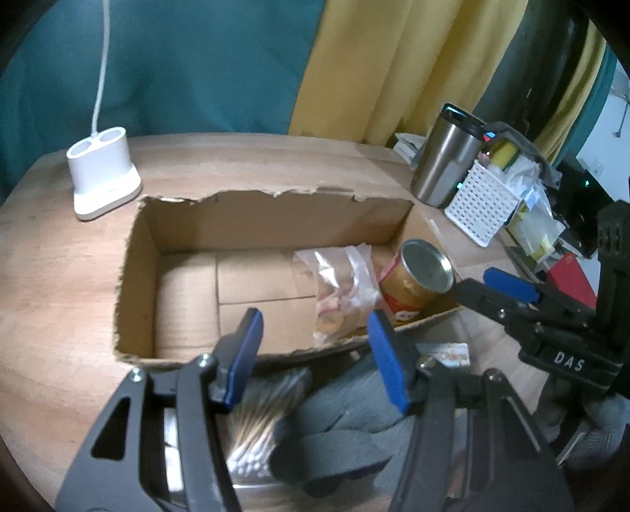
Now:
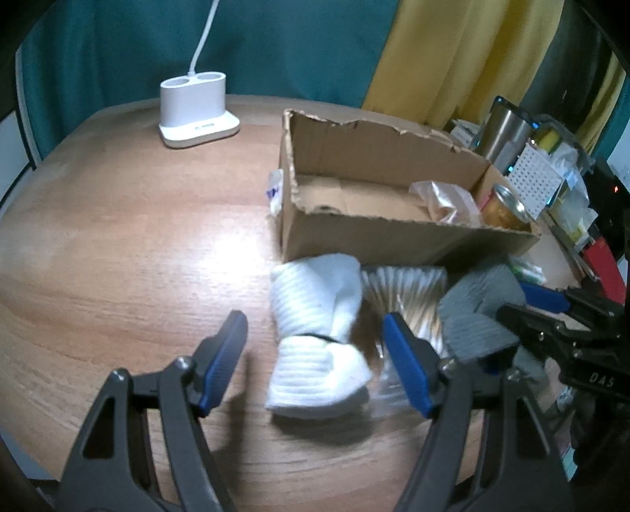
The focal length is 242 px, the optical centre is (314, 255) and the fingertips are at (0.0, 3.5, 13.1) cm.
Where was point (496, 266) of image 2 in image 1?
[371, 373]
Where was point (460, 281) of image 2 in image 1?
[320, 392]
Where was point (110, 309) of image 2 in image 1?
[44, 391]
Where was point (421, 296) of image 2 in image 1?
[264, 409]
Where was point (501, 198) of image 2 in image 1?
[408, 266]
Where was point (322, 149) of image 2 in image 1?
[188, 227]
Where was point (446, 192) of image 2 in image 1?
[333, 265]
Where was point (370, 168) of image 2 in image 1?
[247, 238]
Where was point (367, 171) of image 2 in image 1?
[245, 241]
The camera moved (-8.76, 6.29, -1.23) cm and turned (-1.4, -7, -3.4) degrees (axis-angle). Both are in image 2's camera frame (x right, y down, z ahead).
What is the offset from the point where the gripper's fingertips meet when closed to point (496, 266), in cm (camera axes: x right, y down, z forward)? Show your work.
Same point in image 1: (371, 373)
Lens distortion: too large to triangulate
Estimated depth ≈ 14.1 cm
Right of the camera ≈ 13.5 cm
Down from the camera ≈ 0.8 cm
Offset = (right, down, depth) − fingertips = (13.5, 0.8, 14.1) − (0.0, 3.5, 13.1) = (13.5, -2.7, 1.0) cm
Would the fingertips close on that exact spot? no
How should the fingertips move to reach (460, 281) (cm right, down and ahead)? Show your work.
Same point in image 1: (320, 392)
Lens distortion: too large to triangulate
Estimated depth ≈ 13.6 cm
Right of the camera ≈ 9.6 cm
Down from the camera ≈ 1.7 cm
Offset = (right, down, depth) − fingertips = (9.6, 1.7, 13.6) − (0.0, 3.5, 13.1) = (9.6, -1.8, 0.5) cm
Would the fingertips close on that exact spot? no
